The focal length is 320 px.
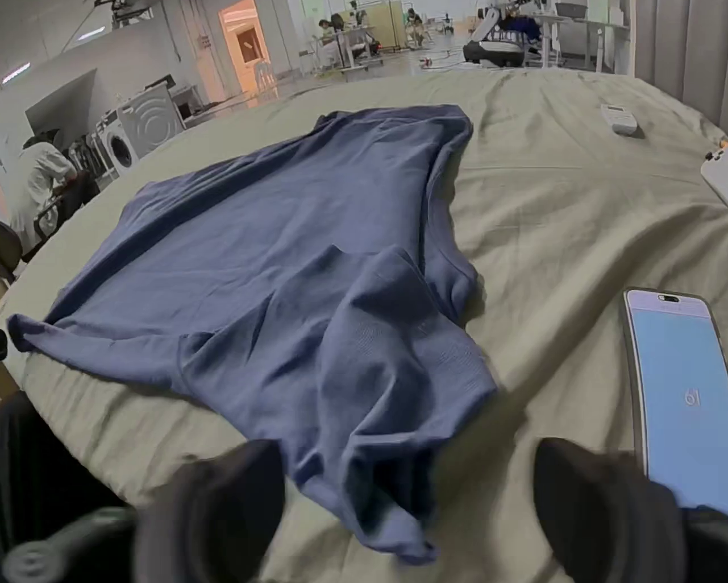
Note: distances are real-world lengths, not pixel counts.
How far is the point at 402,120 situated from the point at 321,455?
440 millimetres

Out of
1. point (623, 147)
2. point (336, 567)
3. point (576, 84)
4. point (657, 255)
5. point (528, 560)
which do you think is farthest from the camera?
point (576, 84)

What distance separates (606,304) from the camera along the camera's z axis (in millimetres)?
173

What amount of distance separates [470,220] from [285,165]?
307 millimetres

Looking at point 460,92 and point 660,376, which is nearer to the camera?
point 660,376

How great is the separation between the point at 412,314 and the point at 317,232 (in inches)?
6.19

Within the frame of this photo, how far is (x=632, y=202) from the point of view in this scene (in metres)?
0.236

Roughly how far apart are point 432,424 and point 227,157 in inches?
26.32

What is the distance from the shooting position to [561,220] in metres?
0.240

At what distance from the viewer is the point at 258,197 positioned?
0.401 metres

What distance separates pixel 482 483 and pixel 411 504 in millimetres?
36

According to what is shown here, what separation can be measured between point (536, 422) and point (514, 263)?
122 mm

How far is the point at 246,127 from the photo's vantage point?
80.9cm

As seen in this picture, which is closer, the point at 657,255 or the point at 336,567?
the point at 336,567

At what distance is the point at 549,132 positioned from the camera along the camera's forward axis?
37.5 centimetres

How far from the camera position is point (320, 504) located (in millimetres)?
142

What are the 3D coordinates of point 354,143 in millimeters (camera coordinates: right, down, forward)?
(-18, -212, 435)

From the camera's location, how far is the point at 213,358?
0.217m

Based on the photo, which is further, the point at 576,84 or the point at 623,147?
the point at 576,84

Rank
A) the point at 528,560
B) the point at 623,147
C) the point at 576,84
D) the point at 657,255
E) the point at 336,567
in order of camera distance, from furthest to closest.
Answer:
the point at 576,84, the point at 623,147, the point at 657,255, the point at 336,567, the point at 528,560

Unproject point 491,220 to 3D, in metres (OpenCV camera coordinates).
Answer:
(0.110, -0.063, 0.262)

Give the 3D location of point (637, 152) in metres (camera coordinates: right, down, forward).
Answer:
(0.358, -0.194, 0.298)

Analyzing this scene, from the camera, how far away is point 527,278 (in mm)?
208
